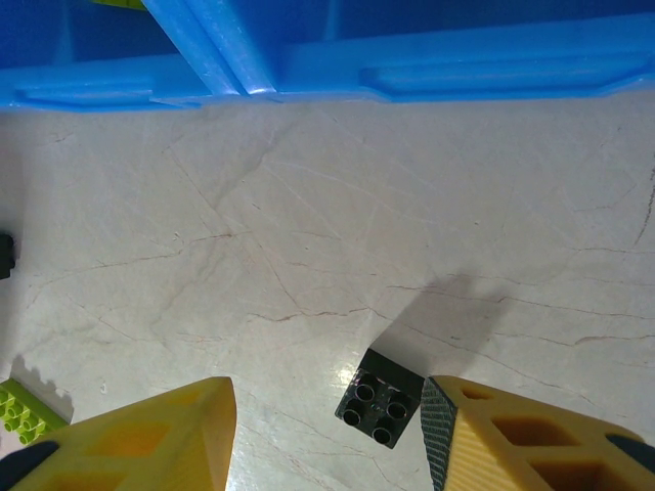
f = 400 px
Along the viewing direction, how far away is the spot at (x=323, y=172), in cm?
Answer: about 19.0 cm
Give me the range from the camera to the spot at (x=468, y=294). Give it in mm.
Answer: about 180 mm
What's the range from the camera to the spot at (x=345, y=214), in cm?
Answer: about 19.1 cm
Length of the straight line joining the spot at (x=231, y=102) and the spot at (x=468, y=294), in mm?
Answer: about 145 mm
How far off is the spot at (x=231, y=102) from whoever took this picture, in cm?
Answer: about 19.8 cm
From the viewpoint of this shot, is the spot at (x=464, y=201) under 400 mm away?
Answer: yes
